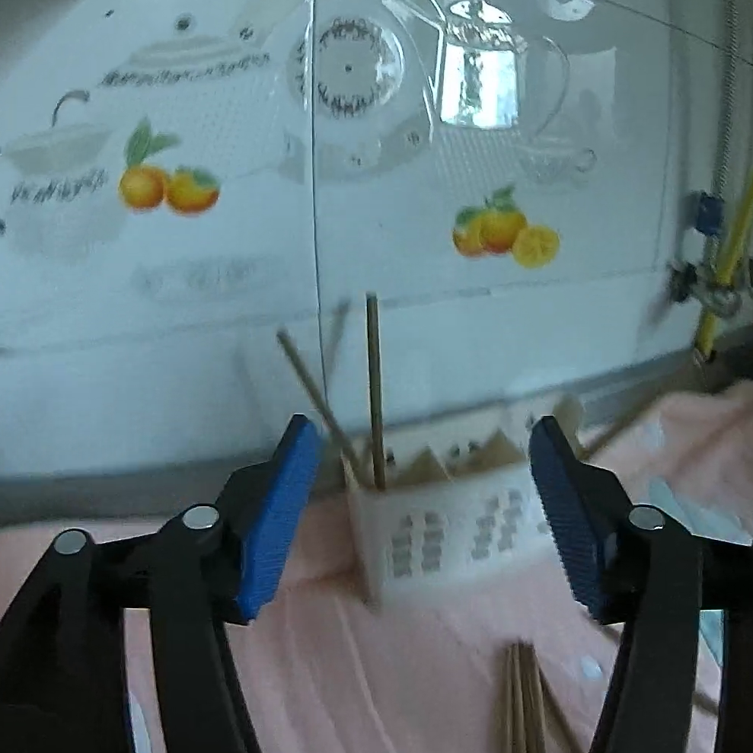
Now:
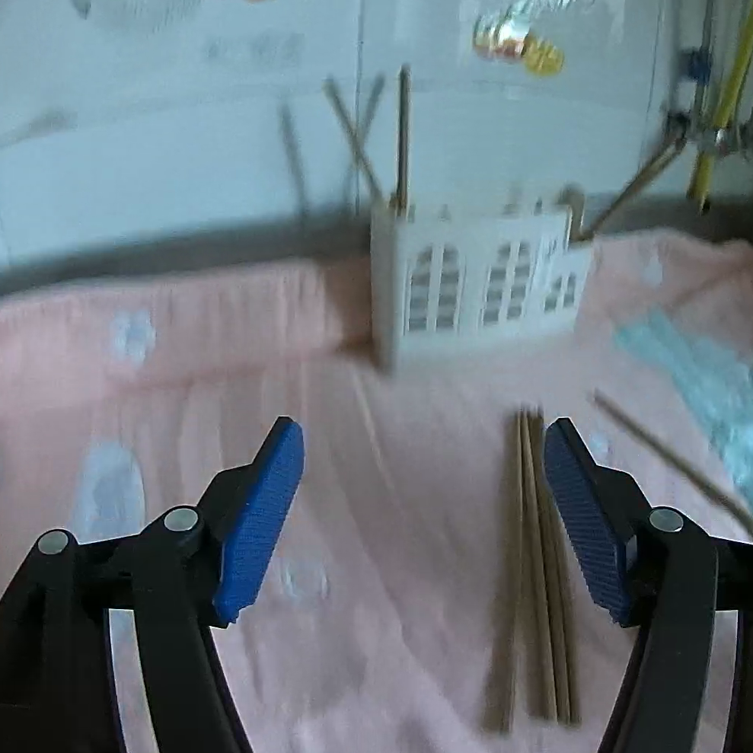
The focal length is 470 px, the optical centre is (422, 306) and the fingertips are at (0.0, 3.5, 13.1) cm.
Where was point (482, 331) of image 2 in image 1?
[471, 566]
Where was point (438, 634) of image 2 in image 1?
out of view
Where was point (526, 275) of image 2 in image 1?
[517, 514]
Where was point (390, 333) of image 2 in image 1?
[373, 578]
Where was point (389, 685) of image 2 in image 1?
out of view
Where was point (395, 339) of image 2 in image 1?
[379, 582]
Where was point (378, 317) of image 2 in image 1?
[360, 558]
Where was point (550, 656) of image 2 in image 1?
out of view
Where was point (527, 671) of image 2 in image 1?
out of view
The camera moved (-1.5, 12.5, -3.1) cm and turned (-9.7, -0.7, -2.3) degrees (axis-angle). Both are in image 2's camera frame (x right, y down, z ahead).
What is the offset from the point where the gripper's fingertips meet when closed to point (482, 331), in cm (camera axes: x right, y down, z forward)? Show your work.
Same point in image 1: (471, 566)
Lens distortion: too large to triangulate
Depth by eye ≈ 38.4 cm
Right of the camera = (x − centre x) × depth ÷ focal length = (482 − 422) × 38.4 ÷ 470 = 4.9 cm
Down from the camera = (y − centre y) × depth ÷ focal length = (331 − 306) × 38.4 ÷ 470 = 2.0 cm
Offset = (right, down, depth) − fingertips = (4.9, 2.0, 38.4) − (0.0, 3.5, 13.1) = (4.9, -1.5, 25.3) cm
Would closing now pinch that exact spot? no
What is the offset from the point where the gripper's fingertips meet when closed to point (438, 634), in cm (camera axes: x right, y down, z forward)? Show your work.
Same point in image 1: out of view, so can't triangulate
Depth by eye ≈ 20.5 cm
Right of the camera ≈ 0.8 cm
Down from the camera ≈ 17.4 cm
Offset = (right, down, depth) − fingertips = (0.8, 17.4, 20.5) − (0.0, 3.5, 13.1) = (0.8, 13.9, 7.4) cm
Would closing now pinch that exact spot? no
